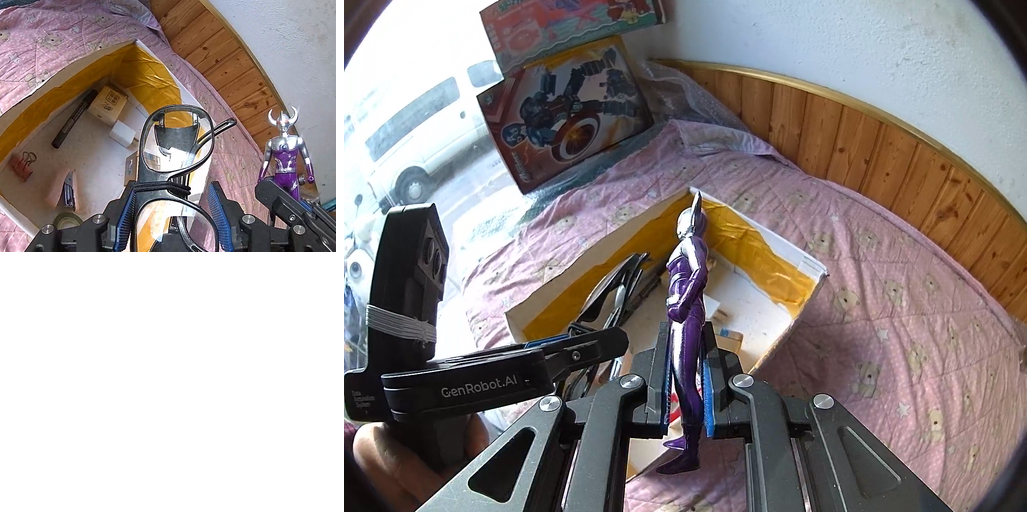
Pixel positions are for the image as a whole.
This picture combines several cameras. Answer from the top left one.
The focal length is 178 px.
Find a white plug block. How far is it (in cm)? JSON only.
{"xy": [123, 135], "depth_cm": 30.0}
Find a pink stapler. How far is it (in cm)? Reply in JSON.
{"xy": [62, 190], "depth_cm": 19.6}
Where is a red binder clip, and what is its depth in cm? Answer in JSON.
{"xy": [22, 167], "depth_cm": 16.6}
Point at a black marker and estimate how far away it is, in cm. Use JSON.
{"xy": [74, 122], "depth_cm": 25.0}
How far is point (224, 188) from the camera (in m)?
0.484
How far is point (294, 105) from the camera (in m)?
0.612
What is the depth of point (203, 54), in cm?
61.2
